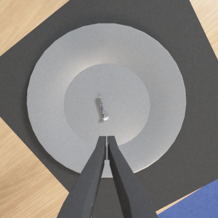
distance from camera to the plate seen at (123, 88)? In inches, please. 10.0 inches.
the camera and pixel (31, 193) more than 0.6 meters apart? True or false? False.
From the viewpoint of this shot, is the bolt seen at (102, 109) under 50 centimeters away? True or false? True.
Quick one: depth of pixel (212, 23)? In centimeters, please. 23.5 centimeters.
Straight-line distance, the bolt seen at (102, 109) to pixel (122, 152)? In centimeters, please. 8.6 centimeters.
